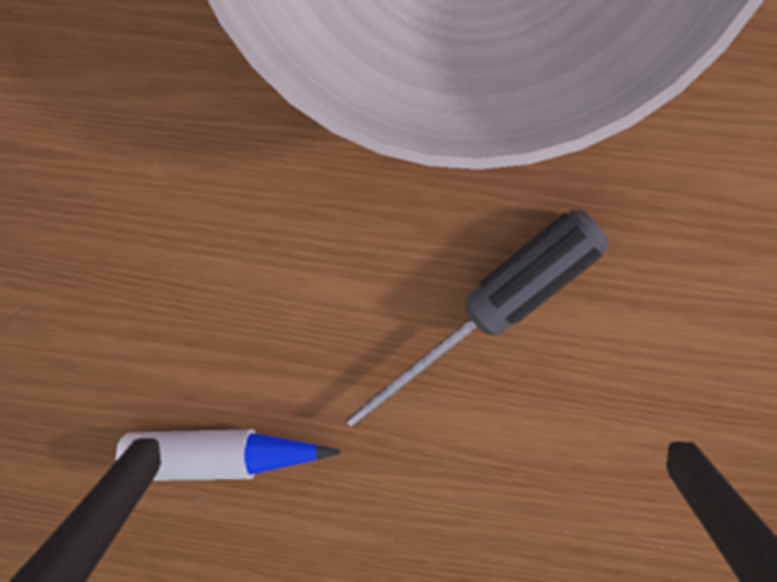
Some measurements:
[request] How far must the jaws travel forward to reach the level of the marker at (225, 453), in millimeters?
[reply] Close to 119 mm.
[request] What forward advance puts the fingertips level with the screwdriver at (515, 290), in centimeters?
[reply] 10.9 cm along the approach axis.
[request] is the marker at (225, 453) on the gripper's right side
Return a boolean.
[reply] False
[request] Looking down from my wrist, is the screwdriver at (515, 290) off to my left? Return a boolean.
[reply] False
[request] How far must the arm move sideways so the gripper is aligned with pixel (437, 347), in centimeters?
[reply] 1.0 cm to the right, more or less.
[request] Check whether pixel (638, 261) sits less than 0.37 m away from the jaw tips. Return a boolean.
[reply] True
